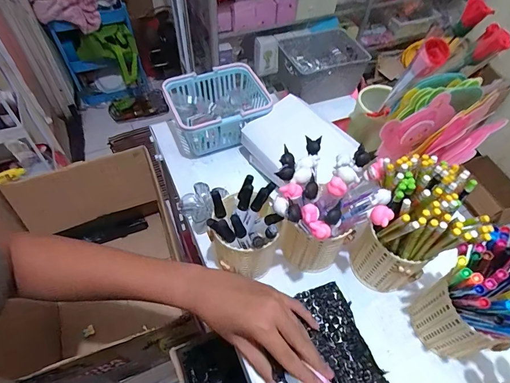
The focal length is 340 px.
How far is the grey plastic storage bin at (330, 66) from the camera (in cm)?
63.9
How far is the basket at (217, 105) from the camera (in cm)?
59.2
